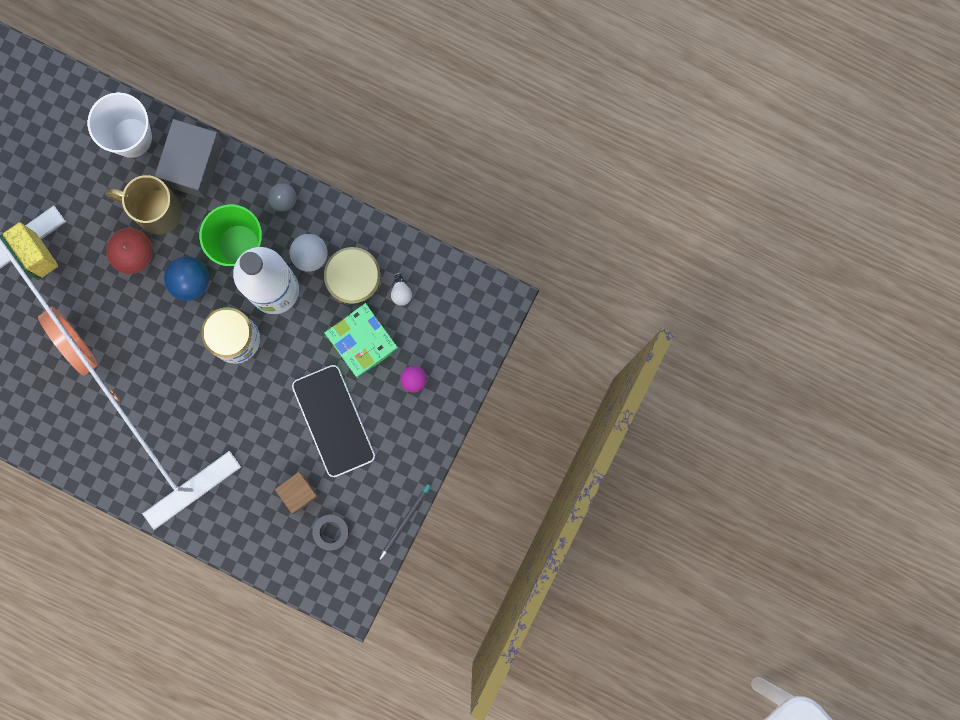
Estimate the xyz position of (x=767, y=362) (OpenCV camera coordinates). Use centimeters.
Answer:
(56.3, 0.5, 373.0)

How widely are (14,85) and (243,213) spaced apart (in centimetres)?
42.5

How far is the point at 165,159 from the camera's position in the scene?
2.82 meters

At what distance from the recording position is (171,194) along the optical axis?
9.194ft

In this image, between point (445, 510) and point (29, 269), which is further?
point (445, 510)

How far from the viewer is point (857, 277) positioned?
3.74 metres

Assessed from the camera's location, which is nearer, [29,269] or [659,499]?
[29,269]

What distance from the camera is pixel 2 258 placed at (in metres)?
2.88

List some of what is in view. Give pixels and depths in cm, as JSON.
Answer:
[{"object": "cup", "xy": [229, 234], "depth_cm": 288.7}]

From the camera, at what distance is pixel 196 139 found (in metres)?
2.83

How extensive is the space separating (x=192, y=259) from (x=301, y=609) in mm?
547

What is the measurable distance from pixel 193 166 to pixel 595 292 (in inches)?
44.74

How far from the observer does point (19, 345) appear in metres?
2.88

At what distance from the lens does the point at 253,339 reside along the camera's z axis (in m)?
2.80

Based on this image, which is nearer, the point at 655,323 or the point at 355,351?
the point at 355,351

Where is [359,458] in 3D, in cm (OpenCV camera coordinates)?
(-18.1, 14.8, 285.5)

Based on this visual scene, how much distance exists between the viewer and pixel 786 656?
12.082ft

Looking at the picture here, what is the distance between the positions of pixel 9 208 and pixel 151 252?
238mm
